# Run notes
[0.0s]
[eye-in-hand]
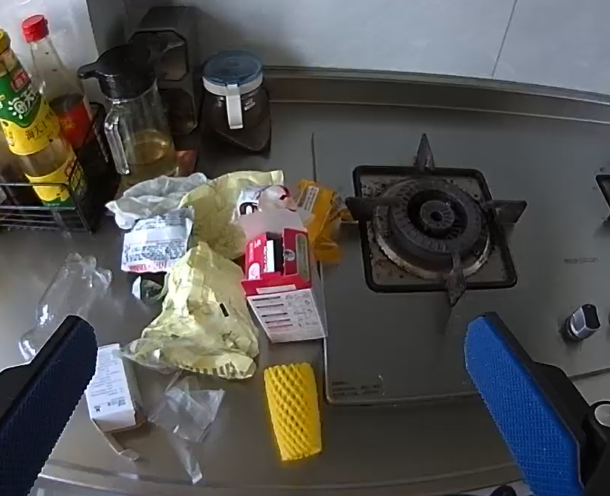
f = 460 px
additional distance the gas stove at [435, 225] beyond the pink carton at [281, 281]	174 millimetres
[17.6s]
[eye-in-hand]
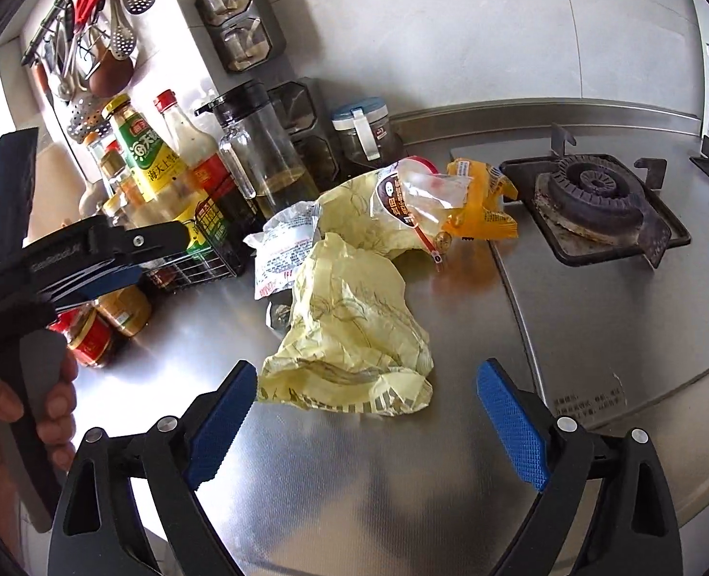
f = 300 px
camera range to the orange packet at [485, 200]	215 millimetres
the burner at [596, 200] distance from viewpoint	196 millimetres
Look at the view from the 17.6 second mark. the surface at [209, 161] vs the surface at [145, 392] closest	the surface at [145, 392]
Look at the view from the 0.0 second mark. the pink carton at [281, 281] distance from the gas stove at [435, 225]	253 millimetres
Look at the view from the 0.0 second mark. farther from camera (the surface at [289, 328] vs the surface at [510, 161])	the surface at [510, 161]
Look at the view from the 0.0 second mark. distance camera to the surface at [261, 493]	383 millimetres
